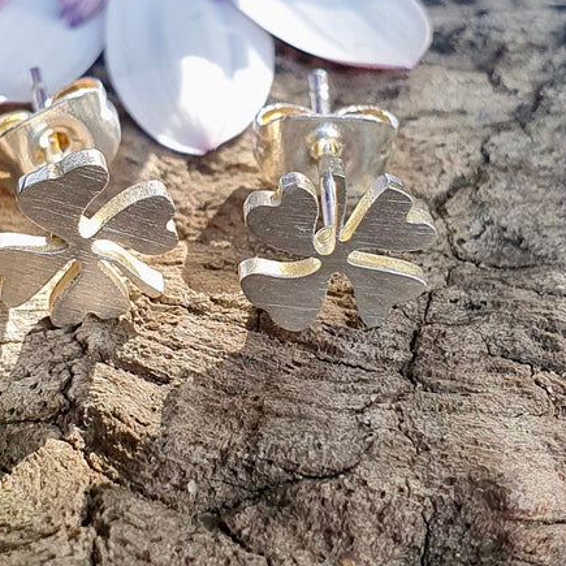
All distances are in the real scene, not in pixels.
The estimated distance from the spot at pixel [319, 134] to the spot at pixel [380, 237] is 7 mm.
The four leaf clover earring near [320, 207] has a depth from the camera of 86 mm.
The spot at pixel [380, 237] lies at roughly 86 mm from the camera.
